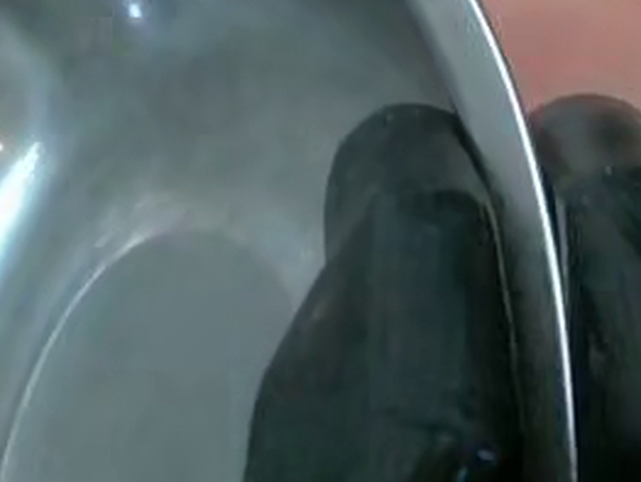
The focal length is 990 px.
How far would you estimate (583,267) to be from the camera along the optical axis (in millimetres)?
66

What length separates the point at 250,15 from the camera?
15.2cm

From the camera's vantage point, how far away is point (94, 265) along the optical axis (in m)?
0.188

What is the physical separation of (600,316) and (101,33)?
0.135 meters

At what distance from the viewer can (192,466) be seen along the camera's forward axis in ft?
0.495

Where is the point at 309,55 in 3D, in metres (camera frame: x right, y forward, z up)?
(-0.002, 0.141, 0.026)

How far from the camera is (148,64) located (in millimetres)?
174

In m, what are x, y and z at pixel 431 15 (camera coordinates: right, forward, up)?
(0.010, 0.088, 0.020)

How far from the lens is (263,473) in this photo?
0.214 feet

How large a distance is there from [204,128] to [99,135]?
3.0 centimetres

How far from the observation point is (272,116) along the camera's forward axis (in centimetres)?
15.0

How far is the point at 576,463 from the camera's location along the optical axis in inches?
2.52

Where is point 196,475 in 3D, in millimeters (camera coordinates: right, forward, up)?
(-17, 150, -33)

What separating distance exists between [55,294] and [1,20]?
0.167 ft

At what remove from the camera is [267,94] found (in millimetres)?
151
